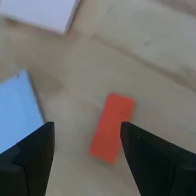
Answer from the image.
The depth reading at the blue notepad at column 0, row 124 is 156mm.
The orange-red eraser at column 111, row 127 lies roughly 25mm from the fingertips.
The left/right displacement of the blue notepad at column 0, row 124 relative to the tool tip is 74mm to the left.
